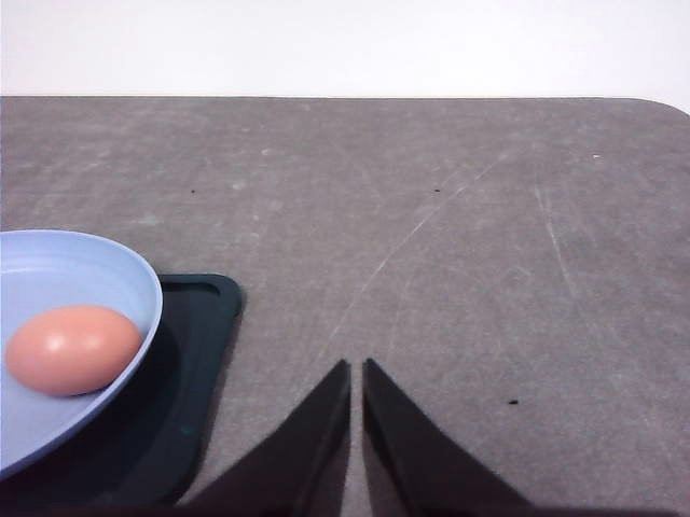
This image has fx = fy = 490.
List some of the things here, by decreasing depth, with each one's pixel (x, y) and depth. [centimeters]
light blue bowl: [40, 270]; 32.1 cm
pink egg: [80, 349]; 23.3 cm
black tray: [145, 447]; 22.9 cm

